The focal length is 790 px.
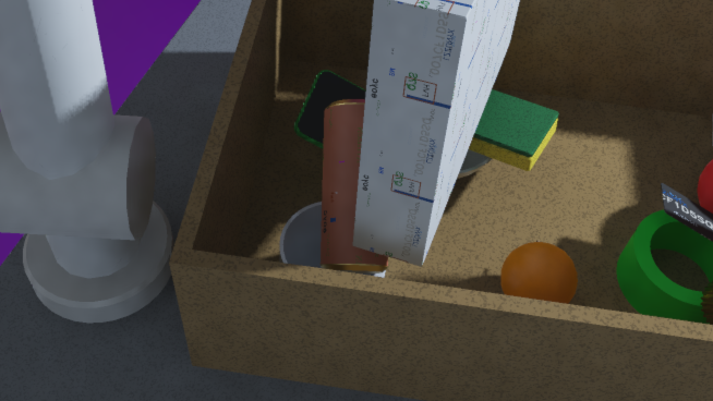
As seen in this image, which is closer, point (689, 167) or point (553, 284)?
point (553, 284)

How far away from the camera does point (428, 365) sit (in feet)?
2.065

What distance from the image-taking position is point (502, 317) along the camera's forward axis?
0.555 meters

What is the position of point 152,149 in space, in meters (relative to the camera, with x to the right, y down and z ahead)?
(-0.173, -0.043, 0.667)

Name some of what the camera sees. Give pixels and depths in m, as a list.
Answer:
- box (434,71): 0.469 m
- sponge (514,130): 0.773 m
- card (701,221): 0.735 m

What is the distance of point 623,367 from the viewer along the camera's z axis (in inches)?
23.30

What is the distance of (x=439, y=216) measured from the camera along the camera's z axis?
0.612 meters

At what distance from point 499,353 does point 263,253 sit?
10.28 inches

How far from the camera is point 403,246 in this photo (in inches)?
22.80

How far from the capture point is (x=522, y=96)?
906mm

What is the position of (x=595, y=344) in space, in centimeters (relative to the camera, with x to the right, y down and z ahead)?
(17.1, 10.3, 56.9)

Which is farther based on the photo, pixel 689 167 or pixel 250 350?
pixel 689 167

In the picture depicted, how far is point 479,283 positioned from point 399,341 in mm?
175

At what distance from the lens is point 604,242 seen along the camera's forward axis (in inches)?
31.23

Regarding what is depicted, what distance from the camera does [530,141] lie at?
762 mm

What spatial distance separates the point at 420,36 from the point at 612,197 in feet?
1.462

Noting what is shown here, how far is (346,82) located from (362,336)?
0.864ft
